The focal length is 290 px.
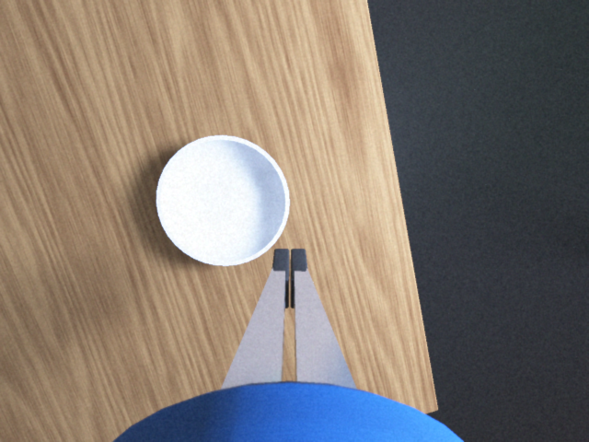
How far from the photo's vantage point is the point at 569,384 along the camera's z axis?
4.504ft

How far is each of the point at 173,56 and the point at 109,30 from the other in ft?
0.168

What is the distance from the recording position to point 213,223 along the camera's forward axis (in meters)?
0.255

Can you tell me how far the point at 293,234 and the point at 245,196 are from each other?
56 mm

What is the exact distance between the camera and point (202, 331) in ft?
0.897

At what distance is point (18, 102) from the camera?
0.228 meters

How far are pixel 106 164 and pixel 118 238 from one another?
0.064 m

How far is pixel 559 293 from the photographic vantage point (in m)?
1.289

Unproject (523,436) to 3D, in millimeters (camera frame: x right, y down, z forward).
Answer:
(1109, 1042, 1388)

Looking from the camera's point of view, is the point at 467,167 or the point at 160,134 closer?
the point at 160,134

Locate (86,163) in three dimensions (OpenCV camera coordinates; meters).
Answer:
(-0.174, -0.048, 0.240)

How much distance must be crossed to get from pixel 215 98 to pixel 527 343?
1.692 m

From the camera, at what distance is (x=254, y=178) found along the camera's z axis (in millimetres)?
252

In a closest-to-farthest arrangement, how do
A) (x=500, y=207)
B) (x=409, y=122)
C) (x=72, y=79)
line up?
(x=72, y=79) → (x=409, y=122) → (x=500, y=207)

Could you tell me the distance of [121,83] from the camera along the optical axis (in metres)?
0.234

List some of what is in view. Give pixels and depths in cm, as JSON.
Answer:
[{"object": "bowl", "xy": [223, 200], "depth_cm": 25.3}]

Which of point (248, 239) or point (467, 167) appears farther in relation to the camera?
point (467, 167)

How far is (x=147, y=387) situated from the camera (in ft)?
0.904
